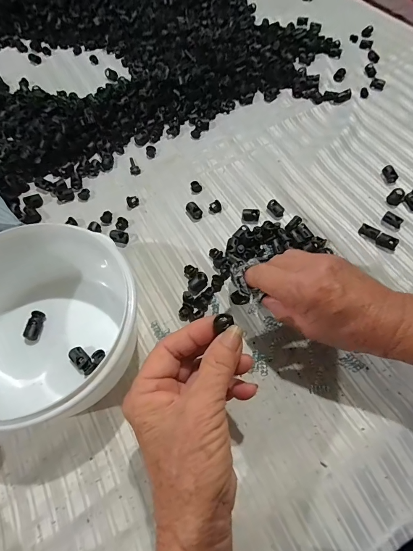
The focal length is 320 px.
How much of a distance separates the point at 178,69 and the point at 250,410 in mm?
462

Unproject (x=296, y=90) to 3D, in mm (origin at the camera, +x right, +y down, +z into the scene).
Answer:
(130, -267, 478)

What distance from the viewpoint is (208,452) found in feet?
0.548

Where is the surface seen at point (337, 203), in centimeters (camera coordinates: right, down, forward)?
(15.2, -8.3, 37.9)

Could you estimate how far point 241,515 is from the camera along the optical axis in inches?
8.96

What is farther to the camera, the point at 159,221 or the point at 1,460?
the point at 159,221

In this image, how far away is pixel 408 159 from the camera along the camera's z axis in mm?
414

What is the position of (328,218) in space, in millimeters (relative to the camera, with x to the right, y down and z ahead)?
(136, -62, 363)

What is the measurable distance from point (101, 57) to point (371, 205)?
0.485 meters

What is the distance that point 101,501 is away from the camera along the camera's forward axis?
0.773 ft

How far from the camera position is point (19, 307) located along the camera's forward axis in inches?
11.65

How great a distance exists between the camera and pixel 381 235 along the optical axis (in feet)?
1.120

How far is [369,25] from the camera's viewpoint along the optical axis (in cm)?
55.7

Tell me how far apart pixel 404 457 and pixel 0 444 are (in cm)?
32.3

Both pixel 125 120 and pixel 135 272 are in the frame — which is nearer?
pixel 135 272

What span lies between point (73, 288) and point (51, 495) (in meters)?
0.177

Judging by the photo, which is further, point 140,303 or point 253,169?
point 253,169

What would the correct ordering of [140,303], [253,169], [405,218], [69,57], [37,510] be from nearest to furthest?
[37,510]
[140,303]
[405,218]
[253,169]
[69,57]

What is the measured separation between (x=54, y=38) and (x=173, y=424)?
2.149 feet

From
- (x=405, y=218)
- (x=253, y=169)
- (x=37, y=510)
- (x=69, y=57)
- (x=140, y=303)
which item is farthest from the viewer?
(x=69, y=57)

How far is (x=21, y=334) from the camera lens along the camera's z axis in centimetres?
29.1

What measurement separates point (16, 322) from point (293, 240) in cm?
28.7

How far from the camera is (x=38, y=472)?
24.3 cm
